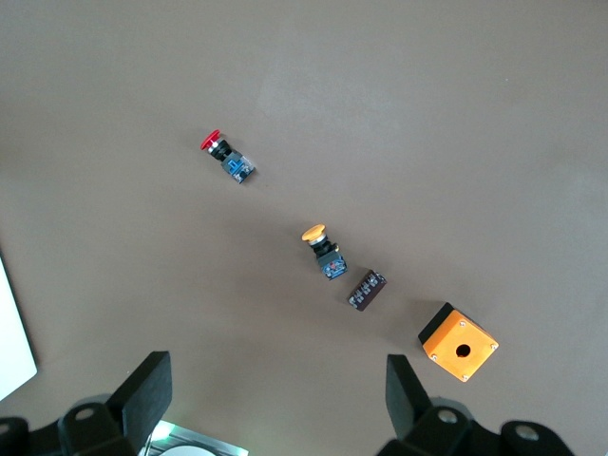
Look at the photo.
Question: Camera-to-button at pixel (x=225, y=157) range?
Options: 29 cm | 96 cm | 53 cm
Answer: 53 cm

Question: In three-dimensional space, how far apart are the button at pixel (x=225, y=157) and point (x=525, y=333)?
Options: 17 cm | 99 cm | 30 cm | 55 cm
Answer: 55 cm

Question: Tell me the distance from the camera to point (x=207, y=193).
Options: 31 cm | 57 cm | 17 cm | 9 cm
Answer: 57 cm

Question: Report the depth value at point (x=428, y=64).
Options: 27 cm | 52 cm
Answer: 52 cm

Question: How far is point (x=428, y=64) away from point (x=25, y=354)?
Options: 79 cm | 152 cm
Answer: 79 cm

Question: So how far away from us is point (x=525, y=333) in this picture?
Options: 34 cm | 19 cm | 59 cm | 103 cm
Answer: 59 cm

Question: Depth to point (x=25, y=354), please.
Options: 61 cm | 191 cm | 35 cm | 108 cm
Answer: 61 cm

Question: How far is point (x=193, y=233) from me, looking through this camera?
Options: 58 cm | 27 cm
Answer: 58 cm

